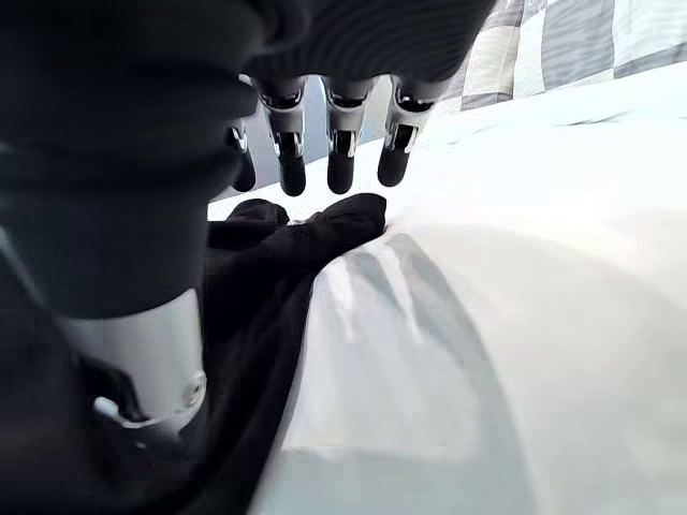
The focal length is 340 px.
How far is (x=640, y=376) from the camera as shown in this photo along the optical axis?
0.305 ft

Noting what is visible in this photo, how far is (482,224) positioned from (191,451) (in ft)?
0.552

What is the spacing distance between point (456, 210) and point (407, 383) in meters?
0.138

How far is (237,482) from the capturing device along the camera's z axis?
0.105 metres

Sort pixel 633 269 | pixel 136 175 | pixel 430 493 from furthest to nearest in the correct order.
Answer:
pixel 633 269, pixel 430 493, pixel 136 175

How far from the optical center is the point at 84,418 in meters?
0.092

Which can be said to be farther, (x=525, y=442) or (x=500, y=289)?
(x=500, y=289)

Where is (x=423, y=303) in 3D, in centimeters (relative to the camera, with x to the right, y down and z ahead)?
(3.9, 1.2, 13.7)

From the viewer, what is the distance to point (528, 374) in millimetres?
104

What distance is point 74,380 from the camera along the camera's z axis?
9.8 cm

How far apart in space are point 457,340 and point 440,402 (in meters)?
0.023

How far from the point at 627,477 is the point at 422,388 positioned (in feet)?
0.173

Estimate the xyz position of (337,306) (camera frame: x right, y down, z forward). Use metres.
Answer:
(0.005, 0.015, 0.154)

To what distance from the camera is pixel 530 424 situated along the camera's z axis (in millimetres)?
93

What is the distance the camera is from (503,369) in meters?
0.107

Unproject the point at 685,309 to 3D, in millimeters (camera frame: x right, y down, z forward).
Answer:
(112, 11, 105)

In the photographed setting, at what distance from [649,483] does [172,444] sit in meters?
0.110

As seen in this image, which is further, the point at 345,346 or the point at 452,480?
the point at 345,346

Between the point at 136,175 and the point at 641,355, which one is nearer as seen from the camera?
the point at 136,175

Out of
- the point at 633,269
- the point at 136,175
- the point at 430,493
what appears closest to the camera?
the point at 136,175

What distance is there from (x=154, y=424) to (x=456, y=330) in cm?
9.7

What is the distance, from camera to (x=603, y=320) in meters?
0.110

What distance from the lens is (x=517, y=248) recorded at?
15.1 centimetres
